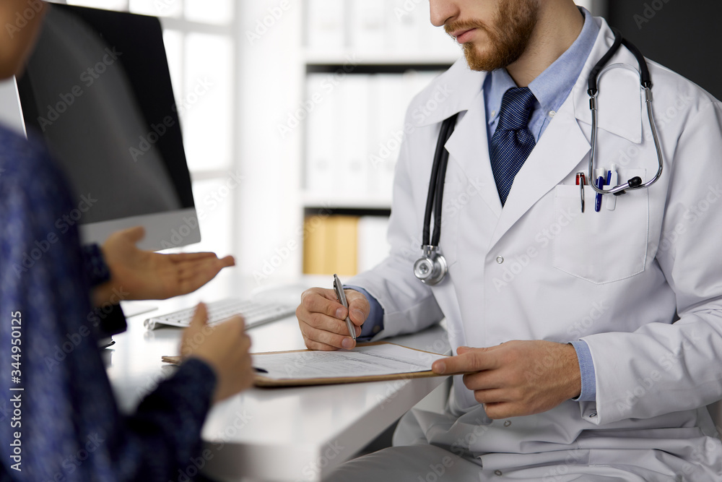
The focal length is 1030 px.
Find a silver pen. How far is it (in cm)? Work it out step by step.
Pixel: (345, 303)
Edges: (334, 274), (354, 339)
Apparent size = √((354 - 334)² + (339 - 274)²) = 68 px
Real size ≈ 8.2 cm
Depth = focal length · real size / apparent size = 1030 · 8.2 / 68 = 124.2 cm
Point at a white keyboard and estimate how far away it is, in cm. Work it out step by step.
Pixel: (226, 312)
Edges: (144, 322), (295, 308)
Apparent size = √((295 - 144)² + (322 - 308)²) = 152 px
Real size ≈ 20.6 cm
Depth = focal length · real size / apparent size = 1030 · 20.6 / 152 = 139.6 cm
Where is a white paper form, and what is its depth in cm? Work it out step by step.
Pixel: (344, 362)
Edges: (253, 365), (444, 356)
Apparent size = √((444 - 253)² + (365 - 356)²) = 191 px
Real size ≈ 21.1 cm
Depth = focal length · real size / apparent size = 1030 · 21.1 / 191 = 113.8 cm
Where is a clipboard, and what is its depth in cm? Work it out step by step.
Pixel: (329, 380)
Edges: (164, 360), (444, 376)
Apparent size = √((444 - 164)² + (376 - 360)²) = 280 px
Real size ≈ 28.7 cm
Depth = focal length · real size / apparent size = 1030 · 28.7 / 280 = 105.6 cm
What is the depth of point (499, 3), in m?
1.375
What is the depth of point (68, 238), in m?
0.773
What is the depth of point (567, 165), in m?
1.283
